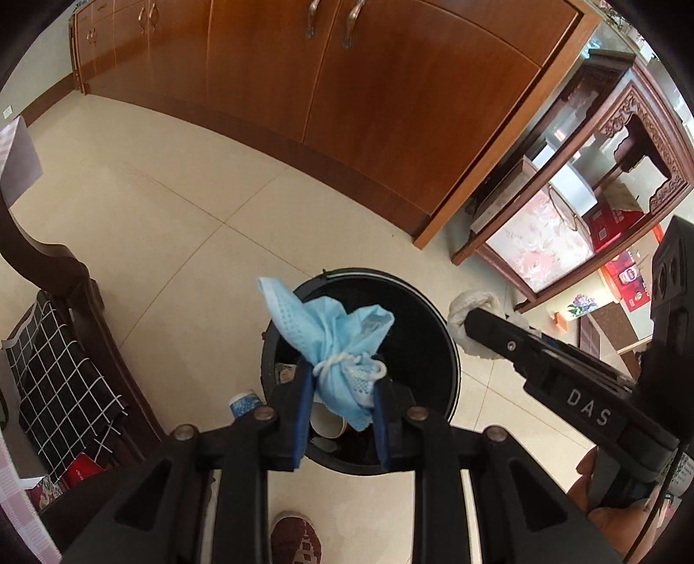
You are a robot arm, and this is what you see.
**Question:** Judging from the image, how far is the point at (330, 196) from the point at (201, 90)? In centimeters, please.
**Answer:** The vector from the point at (330, 196) to the point at (201, 90) has a length of 57.1 cm.

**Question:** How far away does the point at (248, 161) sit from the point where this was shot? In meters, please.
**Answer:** Along the camera's viewing axis, the point at (248, 161) is 0.680 m out.

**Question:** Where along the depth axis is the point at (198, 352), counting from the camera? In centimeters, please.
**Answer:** In this image, the depth of the point at (198, 352) is roughly 45.3 cm.

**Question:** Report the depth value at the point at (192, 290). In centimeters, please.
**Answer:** The point at (192, 290) is at a depth of 49.8 cm.

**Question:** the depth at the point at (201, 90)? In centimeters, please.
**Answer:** From the lens, the point at (201, 90) is about 55.7 cm away.

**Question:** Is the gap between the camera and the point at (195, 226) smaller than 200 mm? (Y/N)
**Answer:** N

